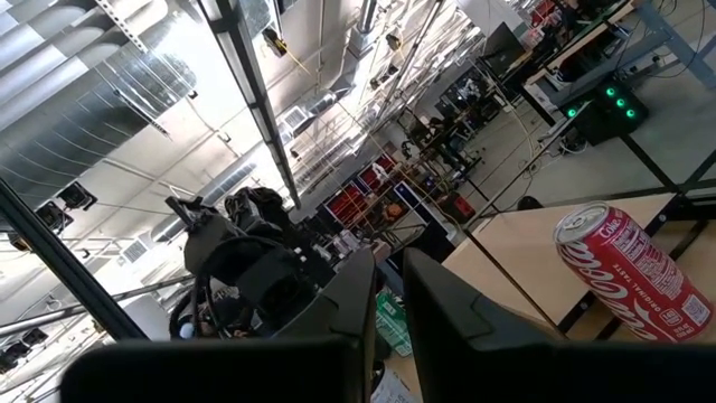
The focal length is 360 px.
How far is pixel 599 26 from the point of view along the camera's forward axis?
2968 millimetres

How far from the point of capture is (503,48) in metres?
3.779

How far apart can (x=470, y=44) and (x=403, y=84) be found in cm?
91.9

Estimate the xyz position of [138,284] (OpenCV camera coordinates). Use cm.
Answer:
(-251.2, 96.2, 411.8)

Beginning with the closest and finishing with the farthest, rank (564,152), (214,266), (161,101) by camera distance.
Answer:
(214,266), (161,101), (564,152)

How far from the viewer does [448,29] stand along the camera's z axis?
434.5 cm

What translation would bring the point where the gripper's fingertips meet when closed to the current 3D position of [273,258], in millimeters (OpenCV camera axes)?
(-89, 35, 231)

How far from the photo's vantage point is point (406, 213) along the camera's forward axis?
4.332 metres

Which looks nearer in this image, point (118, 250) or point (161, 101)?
point (161, 101)

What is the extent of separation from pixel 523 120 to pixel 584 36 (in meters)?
1.187

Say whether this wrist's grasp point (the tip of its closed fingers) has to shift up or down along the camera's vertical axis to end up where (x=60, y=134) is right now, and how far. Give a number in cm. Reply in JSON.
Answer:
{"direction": "up", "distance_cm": 40.0}

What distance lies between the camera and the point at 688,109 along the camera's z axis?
8.775 ft

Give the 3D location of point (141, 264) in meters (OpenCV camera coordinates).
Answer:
(-2.486, 0.735, 4.142)

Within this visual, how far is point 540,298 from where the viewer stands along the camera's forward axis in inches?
16.63

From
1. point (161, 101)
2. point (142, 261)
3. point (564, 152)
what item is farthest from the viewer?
point (142, 261)

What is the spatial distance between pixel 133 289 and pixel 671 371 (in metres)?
4.892

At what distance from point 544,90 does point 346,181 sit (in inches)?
93.53

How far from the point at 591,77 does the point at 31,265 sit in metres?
5.133

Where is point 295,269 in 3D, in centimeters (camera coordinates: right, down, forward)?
(-5.9, 6.5, 34.4)

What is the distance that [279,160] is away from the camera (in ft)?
14.143

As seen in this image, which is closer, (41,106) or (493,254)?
(493,254)

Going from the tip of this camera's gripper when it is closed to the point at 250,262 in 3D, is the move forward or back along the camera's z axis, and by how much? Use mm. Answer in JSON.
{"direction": "forward", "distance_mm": 261}

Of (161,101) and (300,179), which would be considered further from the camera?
(300,179)

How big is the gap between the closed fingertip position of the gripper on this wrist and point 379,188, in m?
4.306

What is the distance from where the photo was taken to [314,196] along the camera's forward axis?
15.012 feet

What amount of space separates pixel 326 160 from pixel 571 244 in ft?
14.247

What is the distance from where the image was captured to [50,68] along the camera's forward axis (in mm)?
1861
